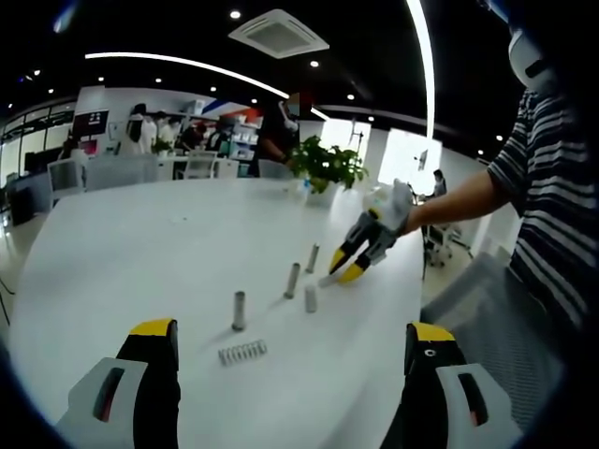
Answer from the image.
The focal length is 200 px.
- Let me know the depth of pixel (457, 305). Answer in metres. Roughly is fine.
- ~0.24 metres
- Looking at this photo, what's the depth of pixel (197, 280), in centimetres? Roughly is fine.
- ~28 centimetres
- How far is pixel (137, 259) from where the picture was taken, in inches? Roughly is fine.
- ~11 inches
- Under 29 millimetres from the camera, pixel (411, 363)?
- no
